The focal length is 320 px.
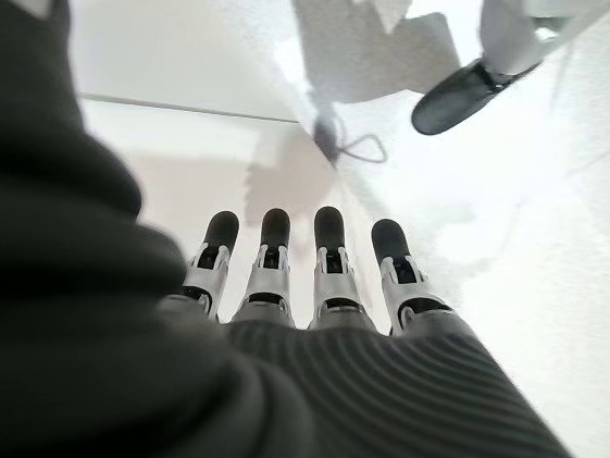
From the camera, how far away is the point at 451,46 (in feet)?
1.570

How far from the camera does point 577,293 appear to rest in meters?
0.530

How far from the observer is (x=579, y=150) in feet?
1.574

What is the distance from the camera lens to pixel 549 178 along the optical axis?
1.634 ft

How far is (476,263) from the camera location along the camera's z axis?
554 mm

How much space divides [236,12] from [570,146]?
0.555 metres

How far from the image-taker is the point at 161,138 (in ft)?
0.632

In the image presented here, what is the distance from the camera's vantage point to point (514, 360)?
57.9 centimetres

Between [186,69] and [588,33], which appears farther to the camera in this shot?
[588,33]

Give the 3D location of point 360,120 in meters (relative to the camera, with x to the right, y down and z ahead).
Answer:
(0.090, -0.180, 0.538)

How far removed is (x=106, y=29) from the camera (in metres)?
0.208

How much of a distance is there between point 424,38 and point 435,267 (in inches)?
14.03

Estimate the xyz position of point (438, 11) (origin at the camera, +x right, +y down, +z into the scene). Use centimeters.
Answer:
(19.0, -31.1, 47.3)

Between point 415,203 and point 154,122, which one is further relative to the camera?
point 415,203

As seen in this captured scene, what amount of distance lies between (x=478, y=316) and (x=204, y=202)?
1.785ft

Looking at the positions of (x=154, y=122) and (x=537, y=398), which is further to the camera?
(x=537, y=398)

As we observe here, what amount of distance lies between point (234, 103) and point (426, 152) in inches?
13.26

